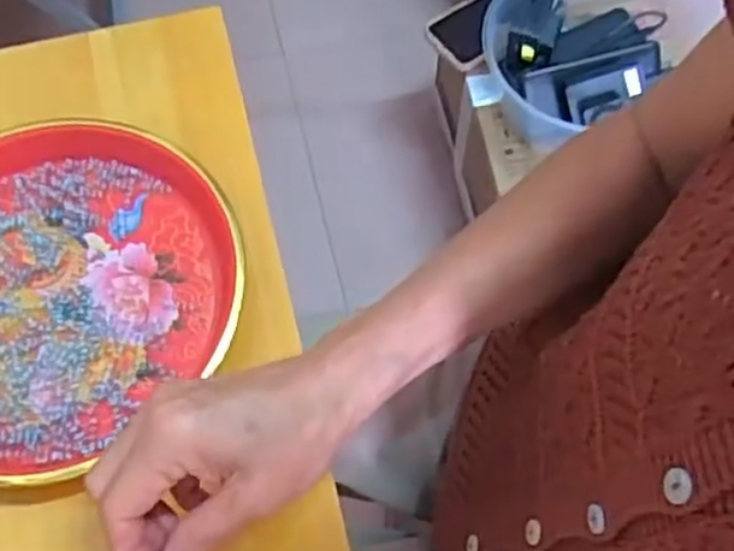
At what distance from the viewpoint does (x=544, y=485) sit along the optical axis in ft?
1.219

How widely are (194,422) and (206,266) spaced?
179 mm

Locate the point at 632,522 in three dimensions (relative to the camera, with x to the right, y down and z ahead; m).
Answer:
(0.096, 0.090, 0.298)

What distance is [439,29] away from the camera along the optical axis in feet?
3.258

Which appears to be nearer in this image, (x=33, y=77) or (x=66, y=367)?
(x=66, y=367)

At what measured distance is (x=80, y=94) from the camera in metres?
0.553

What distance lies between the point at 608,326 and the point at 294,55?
1.016 m

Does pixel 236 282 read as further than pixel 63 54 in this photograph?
No

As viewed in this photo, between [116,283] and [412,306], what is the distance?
0.671 ft

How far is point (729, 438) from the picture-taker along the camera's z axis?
9.77 inches

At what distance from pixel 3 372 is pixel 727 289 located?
36.8 cm

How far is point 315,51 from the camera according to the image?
49.49 inches

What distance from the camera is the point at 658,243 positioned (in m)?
0.300

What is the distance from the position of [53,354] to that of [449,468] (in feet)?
0.795

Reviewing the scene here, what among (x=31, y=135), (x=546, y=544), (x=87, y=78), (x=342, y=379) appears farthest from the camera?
(x=87, y=78)

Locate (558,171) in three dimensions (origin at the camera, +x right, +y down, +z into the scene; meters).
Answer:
(0.089, -0.048, 0.380)

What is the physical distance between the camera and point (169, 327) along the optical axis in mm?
451

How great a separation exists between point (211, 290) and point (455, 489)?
0.185 metres

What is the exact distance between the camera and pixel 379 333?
34.0 cm

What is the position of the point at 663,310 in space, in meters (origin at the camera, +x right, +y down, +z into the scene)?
(0.098, 0.012, 0.273)

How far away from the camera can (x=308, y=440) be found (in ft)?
1.034

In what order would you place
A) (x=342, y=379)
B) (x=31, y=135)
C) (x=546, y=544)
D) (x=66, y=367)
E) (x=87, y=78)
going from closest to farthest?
(x=342, y=379) < (x=546, y=544) < (x=66, y=367) < (x=31, y=135) < (x=87, y=78)

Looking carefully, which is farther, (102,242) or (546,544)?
(102,242)
